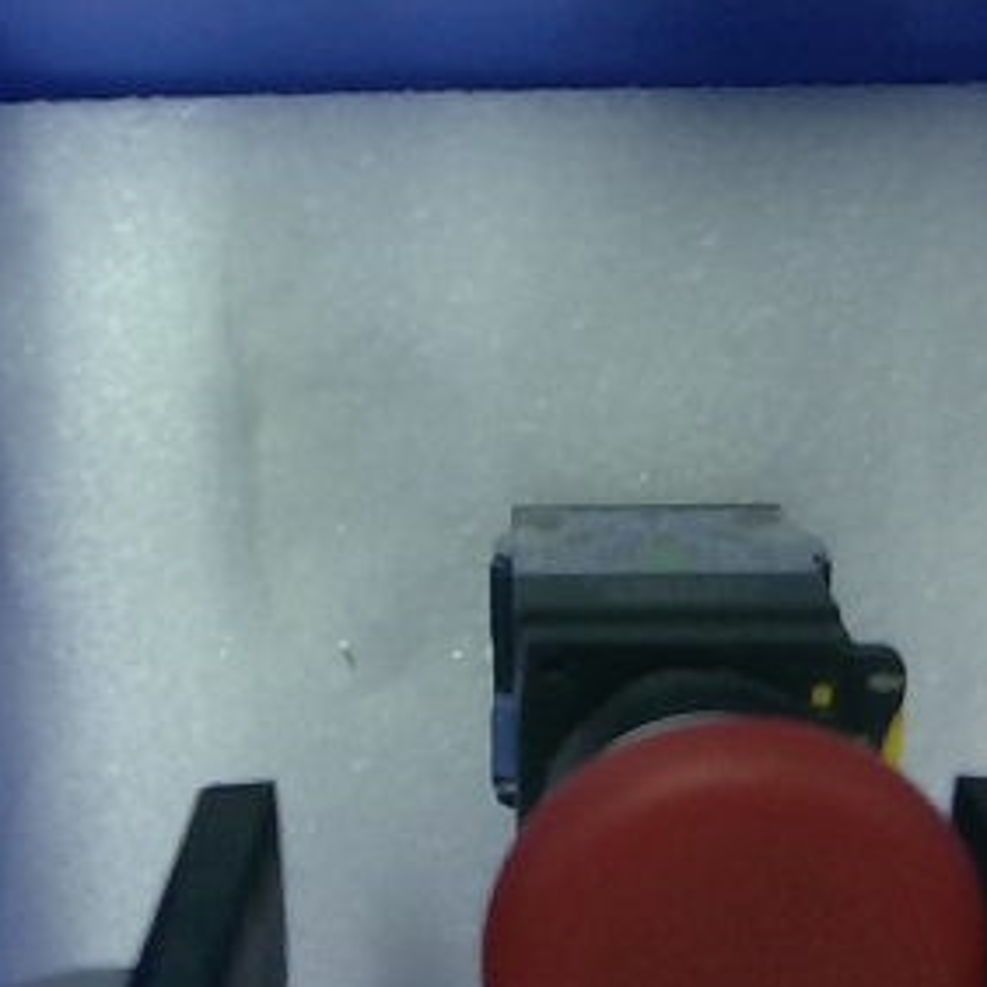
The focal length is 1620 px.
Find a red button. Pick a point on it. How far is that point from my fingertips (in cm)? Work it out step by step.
Where the fingertips would meet: at (607, 861), depth: about 16.0 cm
Red button: at (733, 918), depth: about 12.1 cm
Ahead = object depth - fingertip depth = 12.1 - 16.0 = -3.9 cm
Right of the fingertips: about 0.6 cm
Down from the fingertips: about -1.0 cm
Distance = sqrt(ahead^2 + right^2 + down^2) = sqrt((-3.9)^2 + 0.6^2 + (-1.0)^2) = 4.1 cm
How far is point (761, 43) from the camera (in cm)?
18.4
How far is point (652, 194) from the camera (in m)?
0.19
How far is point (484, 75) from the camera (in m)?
0.19
